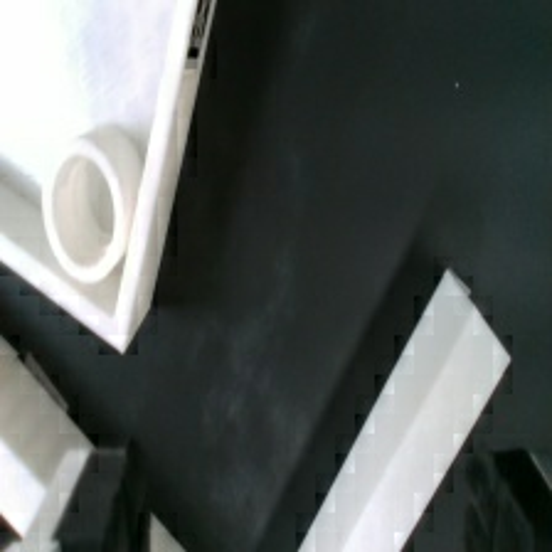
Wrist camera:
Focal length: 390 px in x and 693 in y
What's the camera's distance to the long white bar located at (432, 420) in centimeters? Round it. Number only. 16
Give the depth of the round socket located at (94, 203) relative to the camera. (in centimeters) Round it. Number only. 18
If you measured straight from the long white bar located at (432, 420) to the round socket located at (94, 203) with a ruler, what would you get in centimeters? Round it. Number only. 16
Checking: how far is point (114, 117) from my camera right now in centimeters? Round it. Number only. 17
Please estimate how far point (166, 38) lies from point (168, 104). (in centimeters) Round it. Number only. 3
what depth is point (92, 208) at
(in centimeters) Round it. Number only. 18
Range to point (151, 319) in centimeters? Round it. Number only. 19
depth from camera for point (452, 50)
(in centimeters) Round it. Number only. 17
